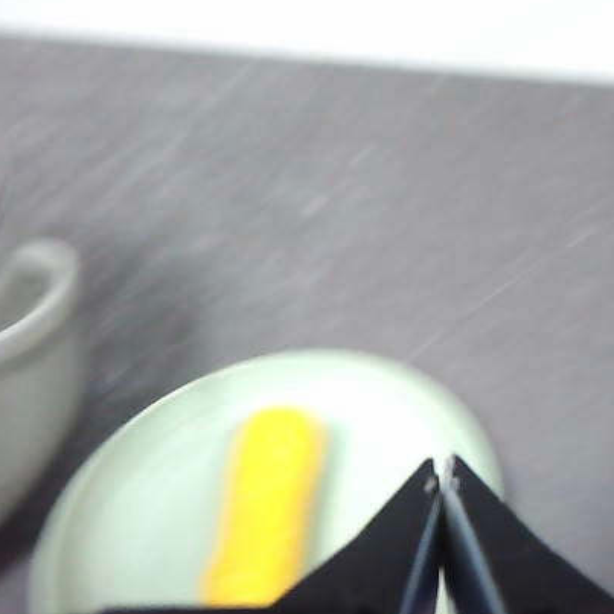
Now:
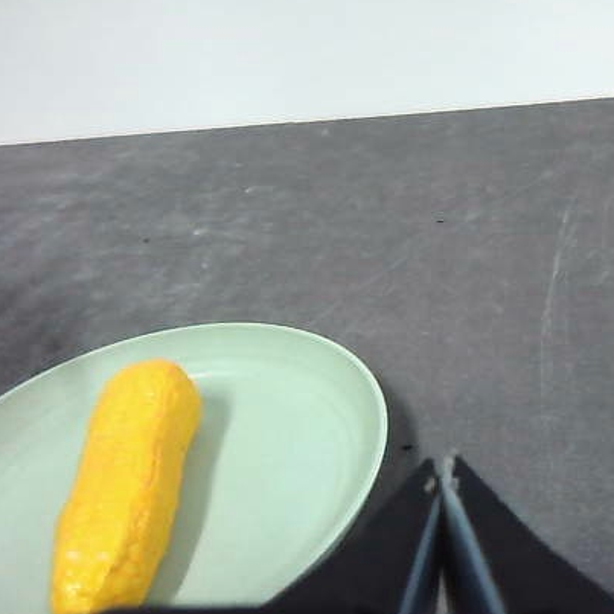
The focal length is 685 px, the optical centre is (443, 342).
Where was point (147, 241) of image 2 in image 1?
[258, 210]
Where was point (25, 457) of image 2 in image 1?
[164, 467]
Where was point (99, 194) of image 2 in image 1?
[208, 135]
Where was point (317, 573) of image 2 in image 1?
on the gripper
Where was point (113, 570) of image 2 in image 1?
out of view
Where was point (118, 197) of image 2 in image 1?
[227, 143]
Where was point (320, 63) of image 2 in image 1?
[439, 11]
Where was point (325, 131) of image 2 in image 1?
[433, 86]
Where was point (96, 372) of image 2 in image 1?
[227, 386]
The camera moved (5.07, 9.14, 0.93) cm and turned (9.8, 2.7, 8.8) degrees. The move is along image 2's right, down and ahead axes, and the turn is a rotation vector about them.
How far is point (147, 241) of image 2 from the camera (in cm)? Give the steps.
In image 1: (258, 210)
Lens distortion: small
With the camera's turn undone = (258, 210) rotated by (-9.8, -2.7, -8.8) degrees = (217, 359)
Parallax in y = 359 - 241 = 118 px
Pixels from centre = 359 - 342 = 17 px
Depth = (focal length · move down - pixels from centre · move ahead) / parallax = (685 · 9.14 - 17 · 0.93) / 118 = (6260.9 - 15.81) / 118 = 6245.09 / 118 = 52.9 cm
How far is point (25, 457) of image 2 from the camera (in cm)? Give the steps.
In image 1: (164, 467)
Lens distortion: small
With the camera's turn undone = (164, 467) rotated by (-9.8, -2.7, -8.8) degrees = (143, 645)
Parallax in y = 645 - 457 = 188 px
Pixels from centre = 645 - 342 = 303 px
Depth = (focal length · move down - pixels from centre · move ahead) / parallax = (685 · 9.14 - 303 · 0.93) / 188 = (6260.9 - 281.79) / 188 = 5979.11 / 188 = 31.8 cm
